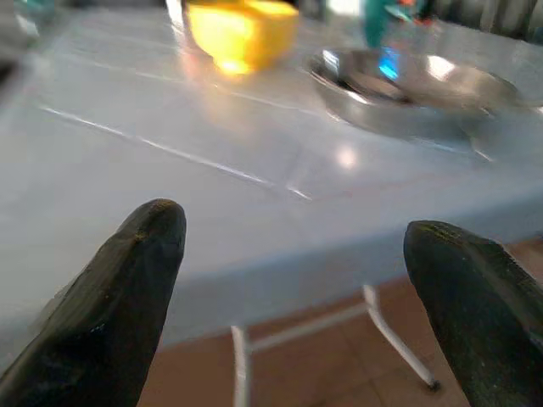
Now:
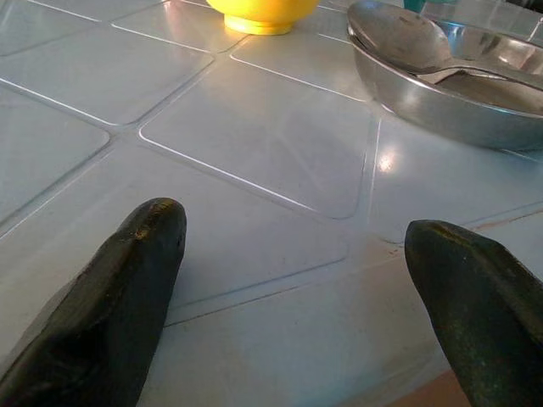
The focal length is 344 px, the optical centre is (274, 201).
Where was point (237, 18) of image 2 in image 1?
[226, 60]
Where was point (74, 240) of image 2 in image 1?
[95, 195]
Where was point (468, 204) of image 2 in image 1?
[377, 175]
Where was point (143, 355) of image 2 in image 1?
on the gripper
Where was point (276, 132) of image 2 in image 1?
[242, 135]
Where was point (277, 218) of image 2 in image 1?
[231, 183]
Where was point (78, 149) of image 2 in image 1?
[101, 148]
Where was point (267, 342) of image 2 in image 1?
[209, 244]
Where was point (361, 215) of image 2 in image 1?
[292, 182]
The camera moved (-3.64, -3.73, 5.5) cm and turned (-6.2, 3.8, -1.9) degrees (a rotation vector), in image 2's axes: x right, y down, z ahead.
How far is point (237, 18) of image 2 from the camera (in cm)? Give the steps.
Match in image 1: (226, 60)
Lens distortion: small
With the camera's turn undone = (226, 60) rotated by (6.2, -3.8, 1.9) degrees = (205, 10)
Parallax in x = 205 - 237 = -32 px
Pixels from centre = 205 - 274 = -69 px
Depth = (focal length * move right - pixels from centre * move ahead) / parallax = (344 * (-3.64) - (-69) * 5.5) / (-32) = (-1252.16 - (-379.5)) / (-32) = -872.66 / (-32) = 27.3 cm
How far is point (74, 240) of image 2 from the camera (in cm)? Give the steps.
Match in image 1: (95, 195)
Lens distortion: small
With the camera's turn undone = (95, 195) rotated by (6.2, -3.8, 1.9) degrees = (64, 150)
Parallax in y = 150 - 240 = -90 px
Pixels from centre = 150 - 201 = -51 px
Depth = (focal length * move down - pixels from centre * move ahead) / parallax = (344 * (-3.73) - (-51) * 5.5) / (-90) = (-1283.12 - (-280.5)) / (-90) = -1002.62 / (-90) = 11.1 cm
